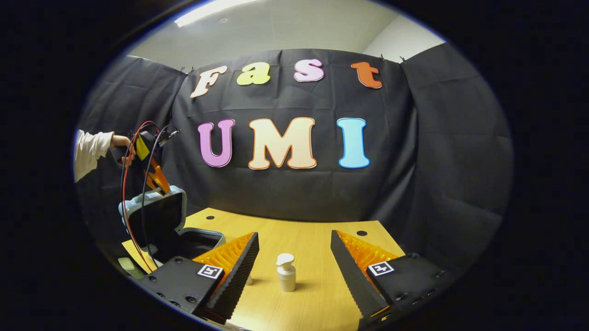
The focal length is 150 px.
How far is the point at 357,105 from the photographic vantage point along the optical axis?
73.2cm

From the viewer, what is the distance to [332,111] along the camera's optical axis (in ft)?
2.479

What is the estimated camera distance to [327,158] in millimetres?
750

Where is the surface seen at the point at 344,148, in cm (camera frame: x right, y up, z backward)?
(26.2, 12.9, -74.3)

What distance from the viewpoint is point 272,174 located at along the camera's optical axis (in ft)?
2.530

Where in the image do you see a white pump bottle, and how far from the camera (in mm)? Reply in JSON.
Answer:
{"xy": [286, 272], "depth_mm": 266}

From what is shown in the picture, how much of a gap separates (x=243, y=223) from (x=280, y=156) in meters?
0.464

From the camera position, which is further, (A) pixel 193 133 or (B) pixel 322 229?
(A) pixel 193 133

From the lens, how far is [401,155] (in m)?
0.705

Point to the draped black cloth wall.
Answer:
[437, 151]

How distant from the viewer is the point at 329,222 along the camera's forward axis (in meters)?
0.784

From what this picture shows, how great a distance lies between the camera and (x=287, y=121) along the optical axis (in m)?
0.777

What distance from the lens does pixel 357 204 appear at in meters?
0.753

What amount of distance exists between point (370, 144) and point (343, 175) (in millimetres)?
254

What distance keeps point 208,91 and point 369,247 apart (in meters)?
1.228

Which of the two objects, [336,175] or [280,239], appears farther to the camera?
[336,175]

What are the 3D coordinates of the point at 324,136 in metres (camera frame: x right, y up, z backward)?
(0.155, 0.205, -0.756)

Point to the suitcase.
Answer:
[158,220]

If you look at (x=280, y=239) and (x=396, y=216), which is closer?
(x=280, y=239)

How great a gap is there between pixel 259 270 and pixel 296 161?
59.7 cm
